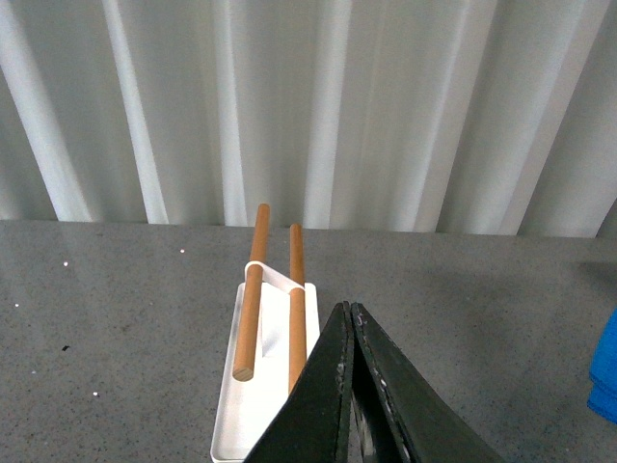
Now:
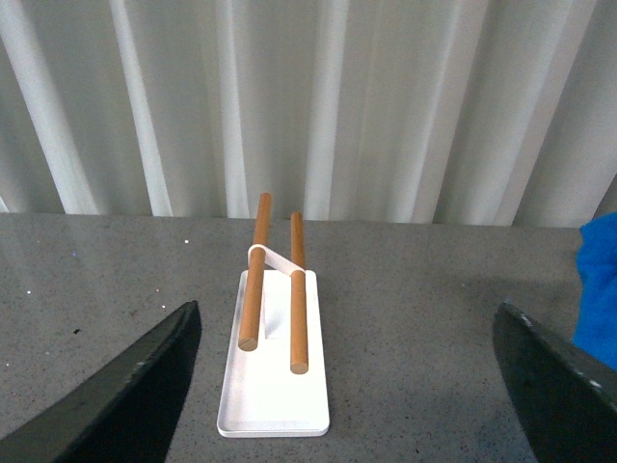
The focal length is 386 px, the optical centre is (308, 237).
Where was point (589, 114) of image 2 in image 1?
[598, 121]
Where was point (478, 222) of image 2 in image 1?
[483, 231]
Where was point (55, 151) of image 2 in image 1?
[47, 157]
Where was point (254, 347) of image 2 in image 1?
[250, 377]
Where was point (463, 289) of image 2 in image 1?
[468, 303]
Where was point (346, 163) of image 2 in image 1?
[347, 171]
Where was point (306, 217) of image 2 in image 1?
[305, 226]
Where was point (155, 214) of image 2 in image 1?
[150, 222]
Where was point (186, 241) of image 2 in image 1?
[182, 251]
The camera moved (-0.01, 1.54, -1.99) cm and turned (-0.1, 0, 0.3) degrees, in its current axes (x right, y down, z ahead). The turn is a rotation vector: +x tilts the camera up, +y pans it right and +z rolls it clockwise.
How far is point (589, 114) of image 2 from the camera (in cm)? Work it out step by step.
In image 1: (598, 121)
Lens distortion: small
Without the rotation = (598, 121) rotated by (0.1, 0, -0.3) degrees = (598, 119)
Shift in x = 598 - 589 = 9 px, too small to triangulate
Depth: about 63.9 cm
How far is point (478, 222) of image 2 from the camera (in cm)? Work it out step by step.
In image 1: (483, 231)
Lens distortion: small
Without the rotation = (483, 231) rotated by (0.1, 0, -0.3) degrees = (483, 229)
Shift in y = 229 - 222 = 7 px, too small to triangulate
Depth: about 74.8 cm
